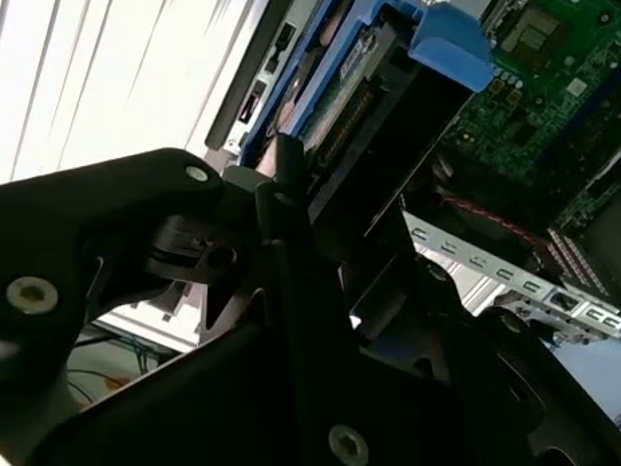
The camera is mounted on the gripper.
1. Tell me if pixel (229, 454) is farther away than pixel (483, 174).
nope
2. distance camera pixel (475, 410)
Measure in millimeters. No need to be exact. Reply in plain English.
83 mm.
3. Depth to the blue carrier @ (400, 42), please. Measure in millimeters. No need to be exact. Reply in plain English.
Maybe 124 mm.
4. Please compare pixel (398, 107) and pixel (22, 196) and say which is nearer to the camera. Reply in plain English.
Pixel (22, 196), it seems.
